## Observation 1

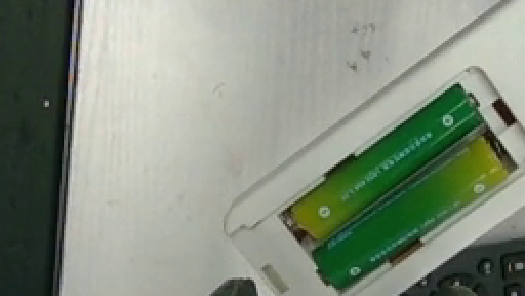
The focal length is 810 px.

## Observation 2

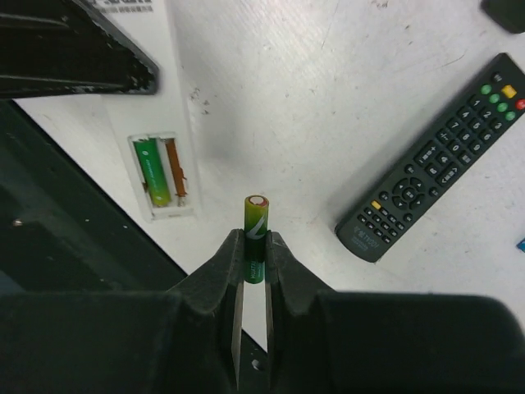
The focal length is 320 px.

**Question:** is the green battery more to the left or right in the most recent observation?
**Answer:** Left

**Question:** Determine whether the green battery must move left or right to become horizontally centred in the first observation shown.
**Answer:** Left

